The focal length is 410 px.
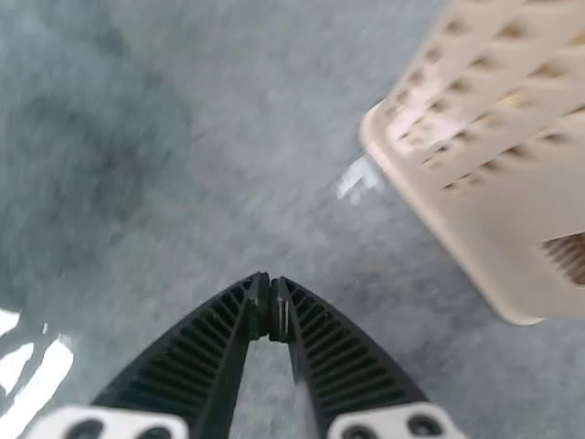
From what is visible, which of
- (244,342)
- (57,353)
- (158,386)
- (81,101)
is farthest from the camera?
(81,101)

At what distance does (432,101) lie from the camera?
0.552 ft

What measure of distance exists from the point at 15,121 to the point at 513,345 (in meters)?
0.276

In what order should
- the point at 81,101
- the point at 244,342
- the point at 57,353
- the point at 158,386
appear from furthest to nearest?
1. the point at 81,101
2. the point at 57,353
3. the point at 244,342
4. the point at 158,386

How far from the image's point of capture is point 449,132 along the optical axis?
0.170 meters

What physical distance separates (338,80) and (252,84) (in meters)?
0.049

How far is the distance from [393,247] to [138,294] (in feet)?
0.424

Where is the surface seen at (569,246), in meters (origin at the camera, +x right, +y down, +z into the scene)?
(0.101, 0.010, 0.155)

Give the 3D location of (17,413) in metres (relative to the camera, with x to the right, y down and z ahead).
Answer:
(-0.121, 0.083, 0.175)

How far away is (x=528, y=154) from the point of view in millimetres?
142

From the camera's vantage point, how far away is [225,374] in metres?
0.093

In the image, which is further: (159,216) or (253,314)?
(159,216)

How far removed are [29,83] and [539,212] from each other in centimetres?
24.1

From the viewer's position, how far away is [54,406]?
0.178 metres

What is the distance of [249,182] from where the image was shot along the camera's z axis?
214 millimetres

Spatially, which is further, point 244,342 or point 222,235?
point 222,235

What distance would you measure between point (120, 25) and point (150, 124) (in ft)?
0.199

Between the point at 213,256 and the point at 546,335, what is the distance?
0.591 ft

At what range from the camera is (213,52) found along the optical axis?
22.9cm

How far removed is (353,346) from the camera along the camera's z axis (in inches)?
3.92

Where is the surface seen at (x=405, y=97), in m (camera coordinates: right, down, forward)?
(0.046, -0.054, 0.182)

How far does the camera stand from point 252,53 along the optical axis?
23.2 centimetres
